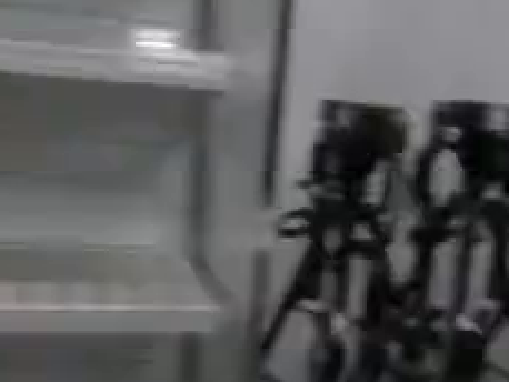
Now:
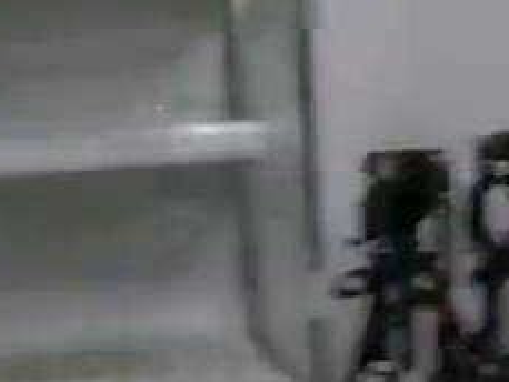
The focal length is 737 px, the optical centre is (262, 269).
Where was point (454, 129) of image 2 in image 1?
[412, 93]
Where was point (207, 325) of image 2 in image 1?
[151, 243]
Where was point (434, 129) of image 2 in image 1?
[392, 90]
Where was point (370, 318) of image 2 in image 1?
[305, 258]
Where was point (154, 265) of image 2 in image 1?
[104, 179]
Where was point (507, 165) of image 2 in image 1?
[458, 133]
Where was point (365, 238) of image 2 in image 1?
[313, 183]
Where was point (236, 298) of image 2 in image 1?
[181, 223]
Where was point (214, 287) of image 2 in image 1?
[162, 209]
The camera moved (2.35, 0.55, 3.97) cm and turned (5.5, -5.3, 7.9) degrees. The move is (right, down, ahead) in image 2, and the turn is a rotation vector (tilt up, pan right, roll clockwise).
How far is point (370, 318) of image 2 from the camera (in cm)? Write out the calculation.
Same point in image 1: (305, 258)
Lens distortion: small
Corrected for the turn = (305, 258) rotated by (-5.5, 5.3, -7.9) degrees = (377, 318)
Disparity in x = 377 - 370 = 7 px, too small to triangulate
Estimated depth ~ 132.2 cm
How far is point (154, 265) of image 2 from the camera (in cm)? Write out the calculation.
Same point in image 1: (104, 179)
Lens distortion: small
Corrected for the turn = (104, 179) rotated by (-5.5, 5.3, -7.9) degrees = (169, 268)
Disparity in x = 169 - 154 = 15 px
Pixels from centre = 169 - 262 = -93 px
Depth = (focal length * move right - pixels from centre * move ahead) / disparity = (737 * 2.35 - (-93) * 3.97) / 15 = (1731.95 - (-369.21)) / 15 = 2101.16 / 15 = 140.1 cm
